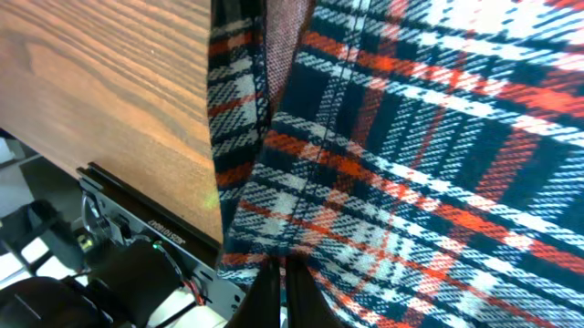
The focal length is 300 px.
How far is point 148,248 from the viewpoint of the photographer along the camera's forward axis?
275 millimetres

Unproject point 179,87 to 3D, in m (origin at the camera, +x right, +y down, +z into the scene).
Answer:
(-0.078, -0.054, 0.209)

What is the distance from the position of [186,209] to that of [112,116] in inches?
4.31

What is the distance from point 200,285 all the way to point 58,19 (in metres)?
0.261

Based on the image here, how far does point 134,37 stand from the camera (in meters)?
0.209

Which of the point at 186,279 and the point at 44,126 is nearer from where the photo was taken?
the point at 186,279

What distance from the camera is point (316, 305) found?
62 mm

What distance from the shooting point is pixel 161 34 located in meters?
0.194

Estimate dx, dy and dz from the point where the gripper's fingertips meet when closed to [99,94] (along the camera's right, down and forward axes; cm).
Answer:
(-17.1, -9.7, 17.1)

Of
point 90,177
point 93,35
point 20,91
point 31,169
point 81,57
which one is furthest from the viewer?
point 31,169

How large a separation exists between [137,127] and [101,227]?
0.155 metres

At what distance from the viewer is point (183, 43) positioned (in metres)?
0.187

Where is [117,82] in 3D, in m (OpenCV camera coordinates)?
(-0.143, -0.067, 0.244)

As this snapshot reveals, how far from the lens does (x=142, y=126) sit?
0.831ft

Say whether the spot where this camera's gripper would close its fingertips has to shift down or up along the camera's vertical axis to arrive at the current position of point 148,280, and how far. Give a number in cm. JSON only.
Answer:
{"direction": "down", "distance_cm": 6.5}

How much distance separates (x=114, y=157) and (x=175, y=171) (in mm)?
94

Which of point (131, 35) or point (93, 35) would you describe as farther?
point (93, 35)

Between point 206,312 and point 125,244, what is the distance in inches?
4.62

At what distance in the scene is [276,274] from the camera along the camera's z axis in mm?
77

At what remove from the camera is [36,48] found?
286 millimetres

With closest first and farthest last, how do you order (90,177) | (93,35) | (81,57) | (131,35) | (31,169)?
(131,35) → (93,35) → (81,57) → (90,177) → (31,169)

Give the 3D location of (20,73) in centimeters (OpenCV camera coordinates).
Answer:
(-30.3, -10.1, 33.1)

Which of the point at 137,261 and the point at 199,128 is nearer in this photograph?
the point at 199,128

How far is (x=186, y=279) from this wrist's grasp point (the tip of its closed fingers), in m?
0.210

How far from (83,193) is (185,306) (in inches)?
7.38

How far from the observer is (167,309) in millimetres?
259
